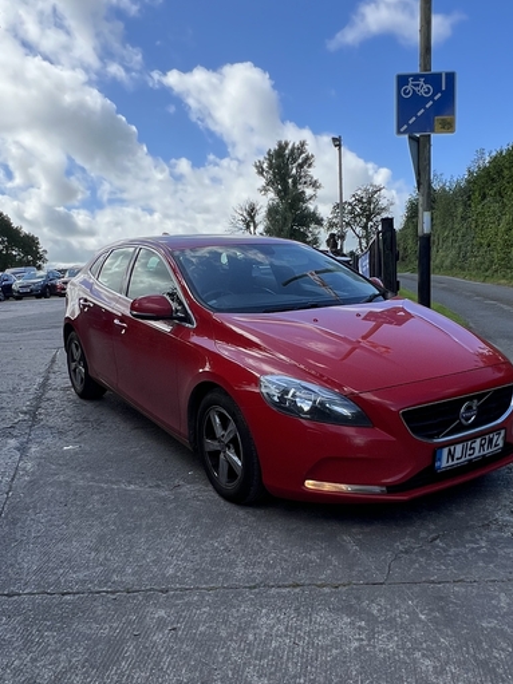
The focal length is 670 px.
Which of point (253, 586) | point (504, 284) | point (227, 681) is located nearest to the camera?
point (227, 681)

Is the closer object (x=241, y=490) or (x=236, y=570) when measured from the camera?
(x=236, y=570)

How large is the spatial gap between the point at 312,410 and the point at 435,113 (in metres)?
6.56

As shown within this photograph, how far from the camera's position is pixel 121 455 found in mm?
4872

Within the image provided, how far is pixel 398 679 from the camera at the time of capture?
2.26 meters

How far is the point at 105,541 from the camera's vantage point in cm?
345

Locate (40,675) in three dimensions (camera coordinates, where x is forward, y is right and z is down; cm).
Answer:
(236, -78, 120)

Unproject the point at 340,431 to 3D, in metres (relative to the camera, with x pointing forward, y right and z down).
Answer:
(3.25, 0.42, 0.44)

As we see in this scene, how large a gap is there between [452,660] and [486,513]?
1.38 metres

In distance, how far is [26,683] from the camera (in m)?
2.32

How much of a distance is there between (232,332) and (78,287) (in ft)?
10.2

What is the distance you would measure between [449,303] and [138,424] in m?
11.6

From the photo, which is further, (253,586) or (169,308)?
(169,308)

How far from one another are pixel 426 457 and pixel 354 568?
67cm

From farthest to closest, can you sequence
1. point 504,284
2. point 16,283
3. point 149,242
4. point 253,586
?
point 16,283 > point 504,284 > point 149,242 > point 253,586

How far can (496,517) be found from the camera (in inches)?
140

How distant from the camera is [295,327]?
12.8 ft

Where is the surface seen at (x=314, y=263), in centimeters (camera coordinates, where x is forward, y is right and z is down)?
(531, 46, -62)

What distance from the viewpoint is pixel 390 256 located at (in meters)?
10.3

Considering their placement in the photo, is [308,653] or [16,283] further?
[16,283]

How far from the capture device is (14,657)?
2.47 m

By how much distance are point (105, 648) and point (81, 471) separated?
2162mm

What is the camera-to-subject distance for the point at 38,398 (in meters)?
6.88
